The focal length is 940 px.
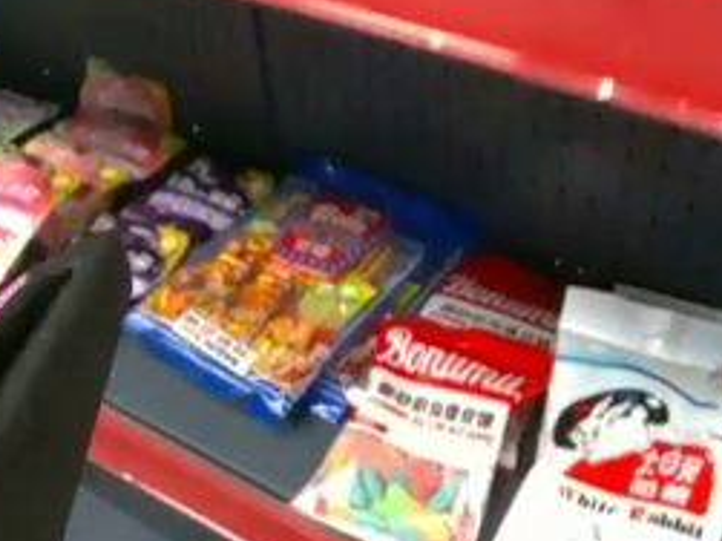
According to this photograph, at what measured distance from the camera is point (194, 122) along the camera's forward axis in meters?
0.93

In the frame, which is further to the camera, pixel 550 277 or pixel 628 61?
pixel 550 277

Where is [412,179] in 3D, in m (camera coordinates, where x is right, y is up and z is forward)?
(0.047, 0.074, 0.797)

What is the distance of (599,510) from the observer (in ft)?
1.82

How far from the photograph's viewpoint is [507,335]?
2.208 feet

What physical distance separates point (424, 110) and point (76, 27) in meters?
0.40

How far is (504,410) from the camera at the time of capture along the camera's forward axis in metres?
0.60

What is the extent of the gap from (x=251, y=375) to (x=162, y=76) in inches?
14.74

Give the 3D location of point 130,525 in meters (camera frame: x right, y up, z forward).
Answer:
(-0.254, -0.287, 1.070)

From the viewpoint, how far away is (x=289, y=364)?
66.3 cm

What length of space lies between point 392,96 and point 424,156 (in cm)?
5.6

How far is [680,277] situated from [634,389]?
0.452 feet

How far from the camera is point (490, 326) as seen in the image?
0.68 m

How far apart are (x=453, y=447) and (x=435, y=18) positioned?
1.192ft

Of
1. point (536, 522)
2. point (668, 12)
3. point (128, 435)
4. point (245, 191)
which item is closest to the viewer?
point (668, 12)

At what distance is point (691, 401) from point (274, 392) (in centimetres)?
27.5

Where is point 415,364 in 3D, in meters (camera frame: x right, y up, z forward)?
(0.040, -0.065, 0.641)

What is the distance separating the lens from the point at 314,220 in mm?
768

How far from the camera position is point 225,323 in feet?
2.28

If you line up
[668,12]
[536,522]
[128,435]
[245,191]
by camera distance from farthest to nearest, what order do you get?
[245,191]
[128,435]
[536,522]
[668,12]

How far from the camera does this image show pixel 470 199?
772 millimetres

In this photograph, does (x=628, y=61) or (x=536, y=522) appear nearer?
(x=628, y=61)

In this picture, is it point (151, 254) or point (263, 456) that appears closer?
point (263, 456)
